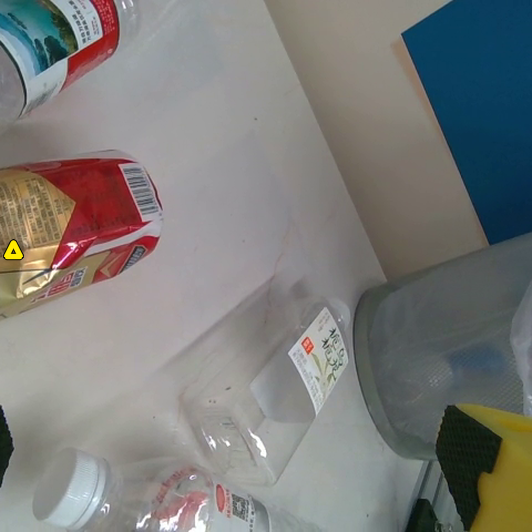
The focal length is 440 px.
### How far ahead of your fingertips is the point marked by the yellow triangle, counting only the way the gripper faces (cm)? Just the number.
10.2

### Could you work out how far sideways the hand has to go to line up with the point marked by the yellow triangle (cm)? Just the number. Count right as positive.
-8.8

